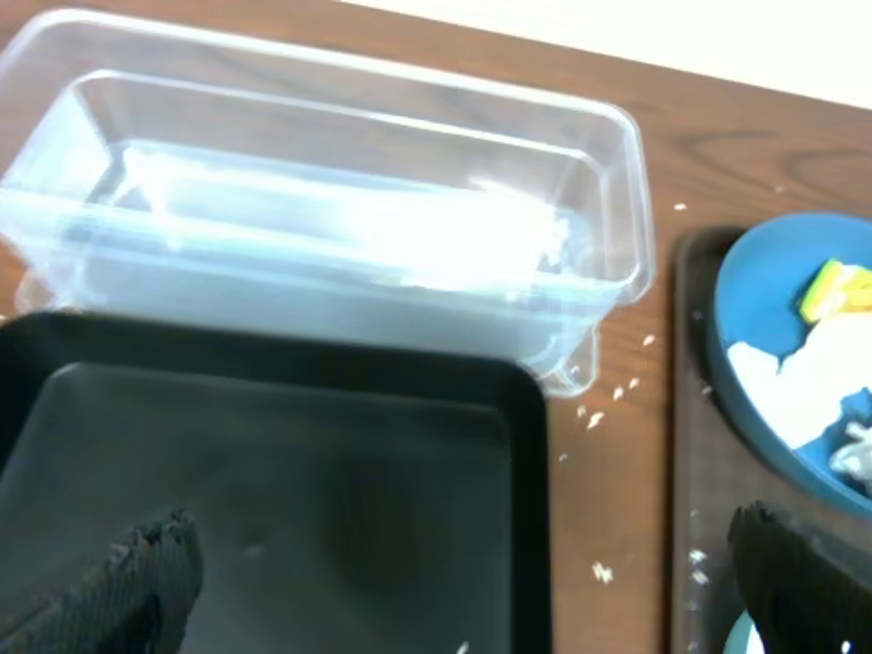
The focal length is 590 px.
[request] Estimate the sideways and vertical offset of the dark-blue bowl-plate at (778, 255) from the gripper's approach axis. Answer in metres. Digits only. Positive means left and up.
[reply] -0.208, -0.055
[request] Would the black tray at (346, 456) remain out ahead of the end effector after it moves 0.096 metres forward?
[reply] yes
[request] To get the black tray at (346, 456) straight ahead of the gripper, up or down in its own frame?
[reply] down
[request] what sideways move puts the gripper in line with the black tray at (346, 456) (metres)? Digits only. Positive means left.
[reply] 0.060
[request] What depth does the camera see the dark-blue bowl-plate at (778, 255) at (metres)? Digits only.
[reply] 0.386
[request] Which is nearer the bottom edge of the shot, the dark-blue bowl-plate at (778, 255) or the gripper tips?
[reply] the gripper tips
